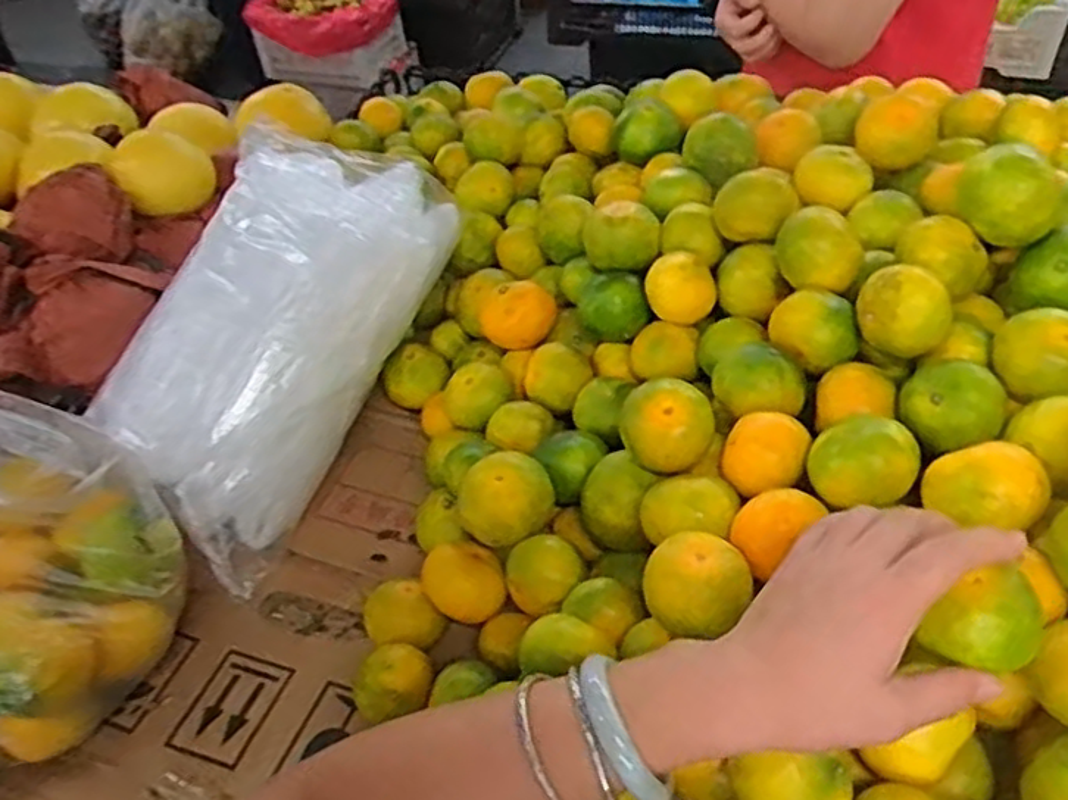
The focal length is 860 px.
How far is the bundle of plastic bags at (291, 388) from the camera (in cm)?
65.3
